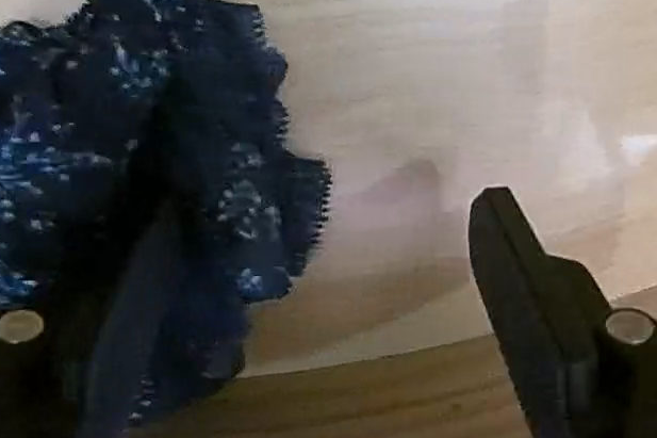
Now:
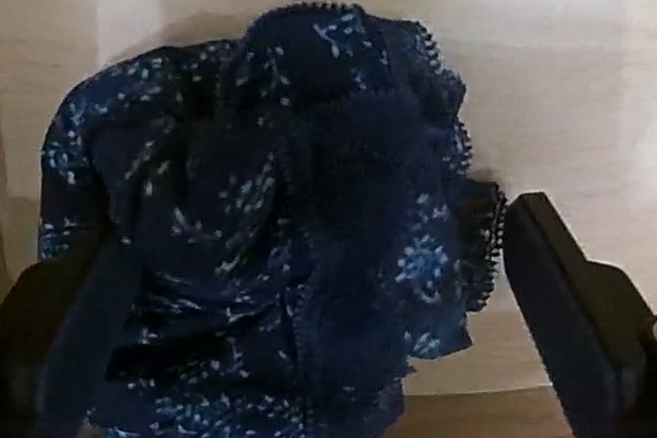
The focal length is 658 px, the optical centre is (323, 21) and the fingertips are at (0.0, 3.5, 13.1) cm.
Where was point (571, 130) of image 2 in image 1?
[447, 92]
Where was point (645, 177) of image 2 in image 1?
[532, 129]
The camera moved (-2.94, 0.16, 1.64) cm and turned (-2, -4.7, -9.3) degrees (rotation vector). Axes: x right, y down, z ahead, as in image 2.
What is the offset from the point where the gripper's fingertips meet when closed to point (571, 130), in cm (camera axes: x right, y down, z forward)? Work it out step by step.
In image 1: (447, 92)
Lens distortion: too large to triangulate
Estimated depth ≈ 14.1 cm
Right of the camera ≈ 5.7 cm
Down from the camera ≈ 2.5 cm
Offset = (right, down, depth) - fingertips = (5.7, 2.5, 14.1) - (0.0, 3.5, 13.1) = (5.7, -1.0, 1.0) cm
Would the fingertips close on that exact spot? no
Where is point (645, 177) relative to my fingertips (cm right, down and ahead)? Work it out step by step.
In image 1: (532, 129)
Lens distortion: too large to triangulate
Estimated depth ≈ 14.3 cm
Right of the camera ≈ 7.8 cm
Down from the camera ≈ 3.8 cm
Offset = (right, down, depth) - fingertips = (7.8, 3.8, 14.3) - (0.0, 3.5, 13.1) = (7.8, 0.3, 1.2) cm
Would the fingertips close on that exact spot? no
